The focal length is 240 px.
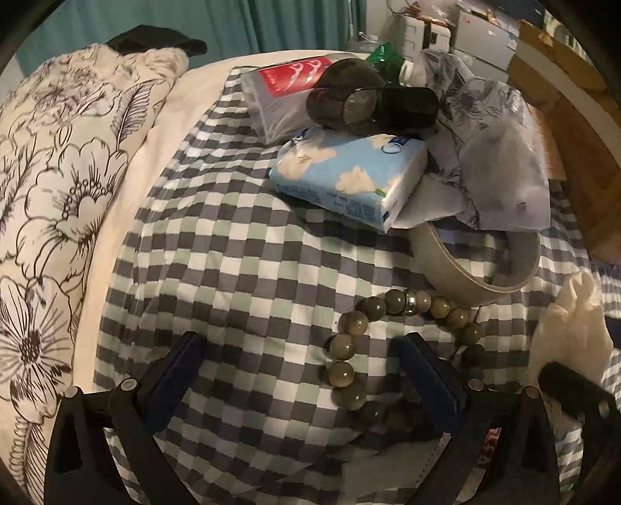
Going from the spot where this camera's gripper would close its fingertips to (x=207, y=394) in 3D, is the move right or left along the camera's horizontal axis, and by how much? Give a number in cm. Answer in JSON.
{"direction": "left", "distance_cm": 4.4}

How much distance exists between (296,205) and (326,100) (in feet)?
0.20

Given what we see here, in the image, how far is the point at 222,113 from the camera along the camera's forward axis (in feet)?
0.56

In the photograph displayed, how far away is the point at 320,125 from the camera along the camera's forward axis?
124 millimetres

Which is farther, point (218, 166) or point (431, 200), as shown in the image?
point (218, 166)

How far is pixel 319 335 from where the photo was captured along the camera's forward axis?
4.06 inches

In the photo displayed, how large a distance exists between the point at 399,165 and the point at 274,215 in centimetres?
6.8

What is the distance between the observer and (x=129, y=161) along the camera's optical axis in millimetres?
175

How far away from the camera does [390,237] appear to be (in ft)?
0.40

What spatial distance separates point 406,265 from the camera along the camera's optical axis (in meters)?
0.12

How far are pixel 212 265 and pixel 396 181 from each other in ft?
0.31

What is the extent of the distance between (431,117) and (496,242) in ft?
0.28

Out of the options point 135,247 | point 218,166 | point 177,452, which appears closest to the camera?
point 177,452

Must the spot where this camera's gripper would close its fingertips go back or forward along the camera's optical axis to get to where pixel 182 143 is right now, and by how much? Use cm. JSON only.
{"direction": "forward", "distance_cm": 2.4}

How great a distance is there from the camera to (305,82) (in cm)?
11.7

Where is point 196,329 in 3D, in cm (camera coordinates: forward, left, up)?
(10.4, 5.0, -3.0)

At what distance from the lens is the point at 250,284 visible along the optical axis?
11.2cm

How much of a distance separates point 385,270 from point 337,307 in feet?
0.10

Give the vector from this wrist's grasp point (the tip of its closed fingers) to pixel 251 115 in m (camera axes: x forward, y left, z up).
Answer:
(0.007, 0.033, 0.138)

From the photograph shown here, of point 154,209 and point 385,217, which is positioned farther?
point 154,209

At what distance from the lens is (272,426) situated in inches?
3.43

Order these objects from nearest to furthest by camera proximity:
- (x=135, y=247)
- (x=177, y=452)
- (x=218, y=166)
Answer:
(x=177, y=452) < (x=135, y=247) < (x=218, y=166)

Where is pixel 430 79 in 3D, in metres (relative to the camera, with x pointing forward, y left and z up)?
(0.110, -0.091, 0.131)

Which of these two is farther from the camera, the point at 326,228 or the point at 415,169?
the point at 326,228

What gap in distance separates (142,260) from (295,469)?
134mm

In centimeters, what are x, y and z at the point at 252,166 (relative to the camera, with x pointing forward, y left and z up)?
(14.1, 3.1, 6.3)

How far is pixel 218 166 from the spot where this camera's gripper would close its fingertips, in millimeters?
115
